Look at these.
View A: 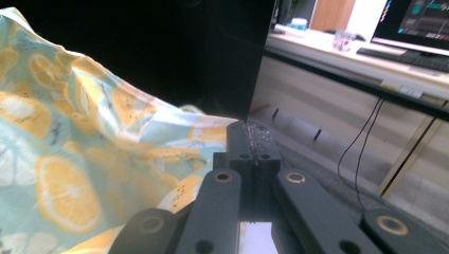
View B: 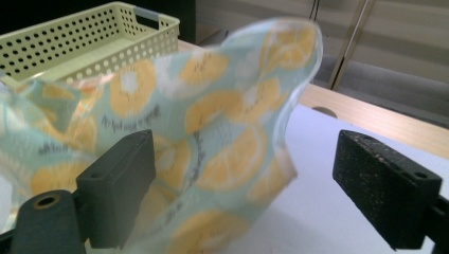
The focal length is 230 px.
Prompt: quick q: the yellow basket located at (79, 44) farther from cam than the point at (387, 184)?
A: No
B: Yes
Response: B

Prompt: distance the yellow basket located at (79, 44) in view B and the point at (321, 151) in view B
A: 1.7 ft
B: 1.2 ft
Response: A

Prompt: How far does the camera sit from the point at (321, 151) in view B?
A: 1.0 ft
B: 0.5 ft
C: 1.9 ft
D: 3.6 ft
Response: A

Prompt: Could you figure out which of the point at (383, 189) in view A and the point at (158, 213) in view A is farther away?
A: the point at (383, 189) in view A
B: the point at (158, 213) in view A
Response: A

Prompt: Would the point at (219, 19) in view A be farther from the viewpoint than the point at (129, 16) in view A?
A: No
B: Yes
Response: B

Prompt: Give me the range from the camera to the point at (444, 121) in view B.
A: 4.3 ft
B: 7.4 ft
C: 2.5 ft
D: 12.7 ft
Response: A

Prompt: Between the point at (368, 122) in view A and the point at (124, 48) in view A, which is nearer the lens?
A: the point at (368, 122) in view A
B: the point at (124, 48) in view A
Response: B

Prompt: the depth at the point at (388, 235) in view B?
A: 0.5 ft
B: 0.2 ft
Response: B

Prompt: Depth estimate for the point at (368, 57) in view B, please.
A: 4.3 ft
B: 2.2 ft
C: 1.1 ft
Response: A

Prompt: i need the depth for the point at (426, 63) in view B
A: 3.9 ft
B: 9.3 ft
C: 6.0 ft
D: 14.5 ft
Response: A

